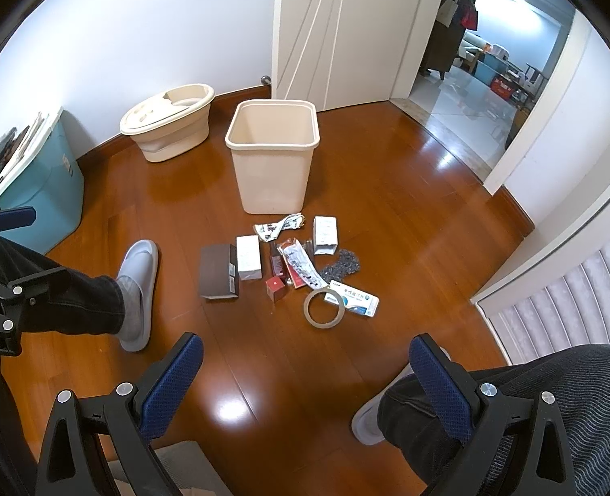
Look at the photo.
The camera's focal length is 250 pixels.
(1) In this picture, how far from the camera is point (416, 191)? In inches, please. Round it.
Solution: 33 in
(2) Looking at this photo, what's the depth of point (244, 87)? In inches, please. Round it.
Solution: 39 in
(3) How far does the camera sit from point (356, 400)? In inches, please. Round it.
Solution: 19 in
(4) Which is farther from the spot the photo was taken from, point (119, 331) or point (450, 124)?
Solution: point (450, 124)
